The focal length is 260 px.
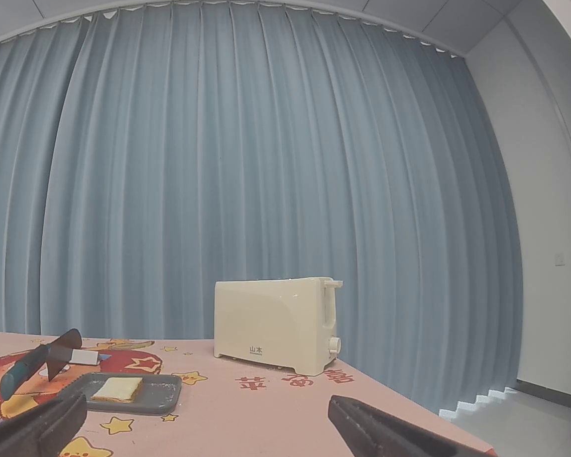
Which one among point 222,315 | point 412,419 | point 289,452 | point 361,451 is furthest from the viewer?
point 222,315

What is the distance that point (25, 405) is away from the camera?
0.519ft

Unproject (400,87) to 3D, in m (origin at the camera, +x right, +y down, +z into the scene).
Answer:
(0.851, -0.996, 1.770)

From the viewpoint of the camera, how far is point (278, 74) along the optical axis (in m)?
1.517

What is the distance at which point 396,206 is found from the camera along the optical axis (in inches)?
60.12

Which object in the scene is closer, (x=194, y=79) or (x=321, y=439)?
(x=321, y=439)

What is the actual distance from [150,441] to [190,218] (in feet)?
3.584

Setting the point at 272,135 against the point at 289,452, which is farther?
the point at 272,135

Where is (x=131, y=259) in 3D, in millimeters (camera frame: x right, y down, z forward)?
(-710, 131, 1055)

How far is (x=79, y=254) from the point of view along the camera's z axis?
38.26 inches

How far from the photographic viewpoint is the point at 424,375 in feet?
4.616

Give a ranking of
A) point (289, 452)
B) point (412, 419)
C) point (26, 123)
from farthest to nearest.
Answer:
point (26, 123)
point (412, 419)
point (289, 452)

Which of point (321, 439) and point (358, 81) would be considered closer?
point (321, 439)

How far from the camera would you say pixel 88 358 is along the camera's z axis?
0.342m

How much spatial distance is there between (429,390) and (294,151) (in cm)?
163.7

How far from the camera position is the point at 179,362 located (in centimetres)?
42.6

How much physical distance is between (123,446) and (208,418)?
0.103 m

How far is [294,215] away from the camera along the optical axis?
4.428ft

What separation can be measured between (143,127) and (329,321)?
1331 millimetres

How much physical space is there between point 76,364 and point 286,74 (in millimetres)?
1749

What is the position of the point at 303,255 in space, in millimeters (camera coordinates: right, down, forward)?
(93, 133, 1313)

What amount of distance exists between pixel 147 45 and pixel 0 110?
1.077 metres

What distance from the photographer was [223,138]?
4.346 feet
